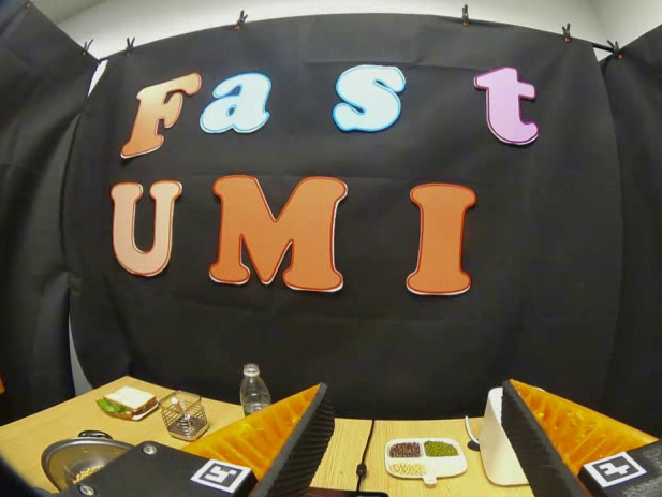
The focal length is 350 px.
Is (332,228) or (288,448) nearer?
(288,448)

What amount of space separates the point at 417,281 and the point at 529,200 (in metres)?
0.425

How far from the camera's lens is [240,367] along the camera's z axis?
3.223ft

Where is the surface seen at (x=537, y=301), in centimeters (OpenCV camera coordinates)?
(57.7, 17.9, 85.0)

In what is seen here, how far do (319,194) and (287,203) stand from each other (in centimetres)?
9.3

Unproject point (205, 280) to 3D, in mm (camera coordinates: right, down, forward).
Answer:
(-375, 107, 974)

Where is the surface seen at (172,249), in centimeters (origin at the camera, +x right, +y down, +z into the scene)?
(-48.8, 0.7, 97.4)

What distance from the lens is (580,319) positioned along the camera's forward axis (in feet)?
2.686

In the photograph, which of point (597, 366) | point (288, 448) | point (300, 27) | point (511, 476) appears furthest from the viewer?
point (300, 27)

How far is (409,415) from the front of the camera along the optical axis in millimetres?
892

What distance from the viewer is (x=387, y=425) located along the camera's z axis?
30.52 inches

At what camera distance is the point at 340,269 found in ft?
3.083

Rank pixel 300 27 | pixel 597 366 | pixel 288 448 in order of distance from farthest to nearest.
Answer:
1. pixel 300 27
2. pixel 597 366
3. pixel 288 448

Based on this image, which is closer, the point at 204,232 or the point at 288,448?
the point at 288,448

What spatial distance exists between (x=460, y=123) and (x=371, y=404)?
968 millimetres

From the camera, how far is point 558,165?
2.799 feet

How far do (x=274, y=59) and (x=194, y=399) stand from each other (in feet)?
3.744

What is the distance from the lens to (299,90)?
955mm

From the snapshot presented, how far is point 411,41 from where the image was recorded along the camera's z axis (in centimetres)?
92.7

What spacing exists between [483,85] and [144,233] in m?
1.186

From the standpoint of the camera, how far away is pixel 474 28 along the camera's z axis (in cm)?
90.1

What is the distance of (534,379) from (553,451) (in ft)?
3.284
